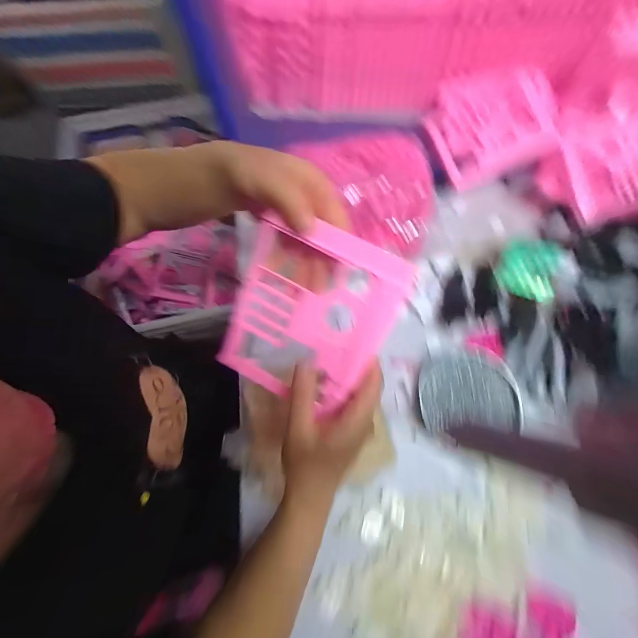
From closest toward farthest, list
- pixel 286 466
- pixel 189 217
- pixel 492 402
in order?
pixel 286 466 → pixel 189 217 → pixel 492 402

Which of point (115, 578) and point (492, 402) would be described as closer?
point (115, 578)

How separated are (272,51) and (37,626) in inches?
30.92

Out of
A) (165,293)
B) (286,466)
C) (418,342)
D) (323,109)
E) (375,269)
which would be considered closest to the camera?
(375,269)

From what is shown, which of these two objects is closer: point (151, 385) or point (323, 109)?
point (151, 385)

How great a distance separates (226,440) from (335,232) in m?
0.311

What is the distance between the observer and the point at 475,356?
41.6 cm

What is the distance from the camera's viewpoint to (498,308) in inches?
17.10

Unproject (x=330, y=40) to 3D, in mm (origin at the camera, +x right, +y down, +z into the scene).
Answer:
(18, -454, 464)

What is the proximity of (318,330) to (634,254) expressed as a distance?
1.639 ft

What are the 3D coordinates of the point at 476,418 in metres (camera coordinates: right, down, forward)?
(0.210, 0.133, 0.379)

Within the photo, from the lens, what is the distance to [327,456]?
22.8 cm

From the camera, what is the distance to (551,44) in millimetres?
453

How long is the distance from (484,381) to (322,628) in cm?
47.9

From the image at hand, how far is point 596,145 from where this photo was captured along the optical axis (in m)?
0.426

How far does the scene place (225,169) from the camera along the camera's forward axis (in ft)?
0.787

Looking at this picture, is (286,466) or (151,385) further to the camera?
(151,385)

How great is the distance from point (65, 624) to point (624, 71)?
1002 millimetres

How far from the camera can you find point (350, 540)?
37.0 cm

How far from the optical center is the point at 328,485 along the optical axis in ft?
0.736

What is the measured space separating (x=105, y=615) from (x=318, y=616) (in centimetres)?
36.4

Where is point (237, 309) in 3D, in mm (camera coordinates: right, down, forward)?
(-75, -8, 263)

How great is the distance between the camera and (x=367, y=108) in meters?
0.556
